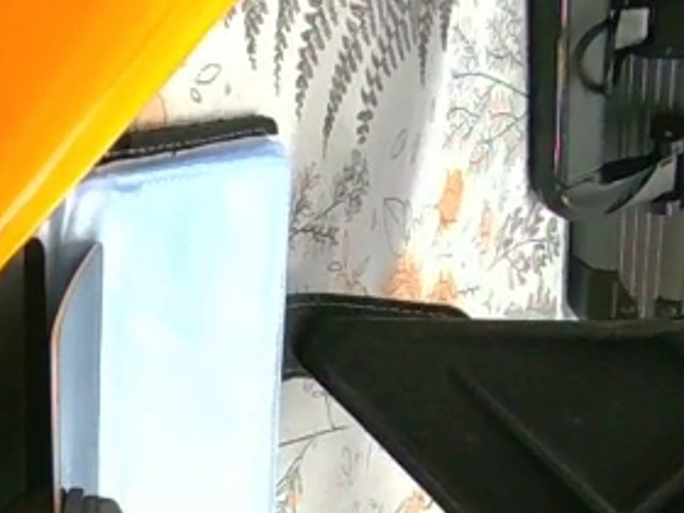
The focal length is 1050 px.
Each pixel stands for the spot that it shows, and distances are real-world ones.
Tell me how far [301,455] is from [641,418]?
86 mm

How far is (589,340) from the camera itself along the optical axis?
0.241 m

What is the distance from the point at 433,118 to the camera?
336 mm

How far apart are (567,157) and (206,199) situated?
260 millimetres

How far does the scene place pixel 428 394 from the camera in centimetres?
24.6

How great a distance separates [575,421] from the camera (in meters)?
0.236

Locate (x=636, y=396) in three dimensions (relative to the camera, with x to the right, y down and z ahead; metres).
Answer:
(0.059, 0.030, 0.235)

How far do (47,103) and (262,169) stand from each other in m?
0.153

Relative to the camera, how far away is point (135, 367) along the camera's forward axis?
189 millimetres

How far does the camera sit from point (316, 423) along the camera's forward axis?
0.287 m

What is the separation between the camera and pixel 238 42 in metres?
0.221

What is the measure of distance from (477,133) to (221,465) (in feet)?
0.633

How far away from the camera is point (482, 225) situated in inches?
15.74

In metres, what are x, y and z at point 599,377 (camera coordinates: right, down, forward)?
(0.052, 0.026, 0.238)

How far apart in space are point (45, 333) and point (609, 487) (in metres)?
0.126

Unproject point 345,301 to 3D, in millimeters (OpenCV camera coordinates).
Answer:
(0, 11, 267)

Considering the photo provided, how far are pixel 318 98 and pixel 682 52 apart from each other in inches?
9.24

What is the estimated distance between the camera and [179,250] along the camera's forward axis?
0.196 m
